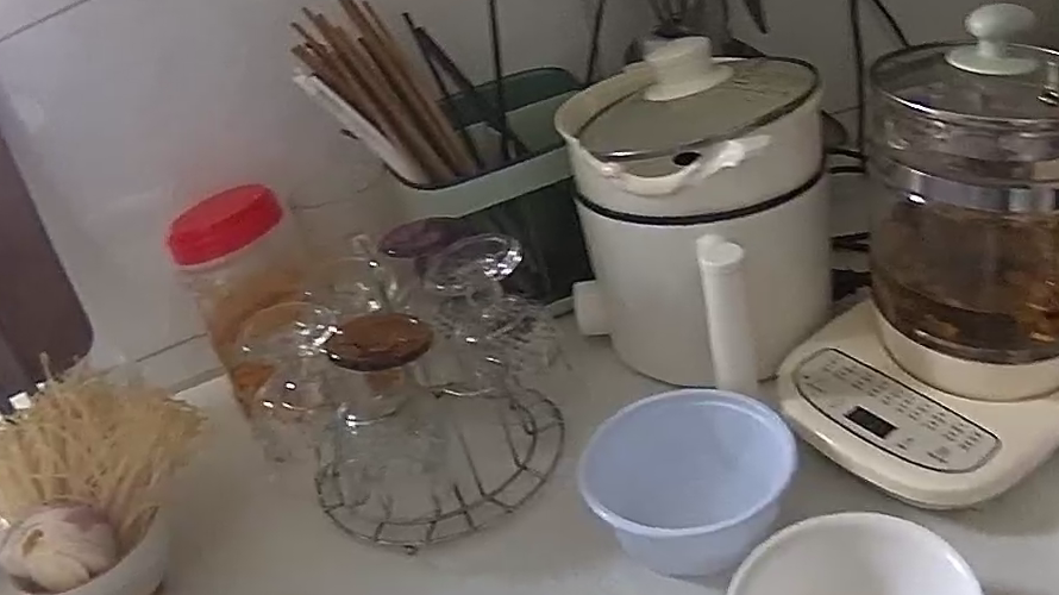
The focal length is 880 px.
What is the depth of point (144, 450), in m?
0.529
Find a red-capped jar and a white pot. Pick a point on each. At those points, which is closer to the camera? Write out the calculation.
Red-capped jar: at (238, 254), depth ≈ 63.0 cm
White pot: at (753, 189), depth ≈ 48.3 cm
Depths: 48.3 < 63.0
Answer: white pot
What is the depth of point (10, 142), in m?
0.620
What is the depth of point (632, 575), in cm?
47.2
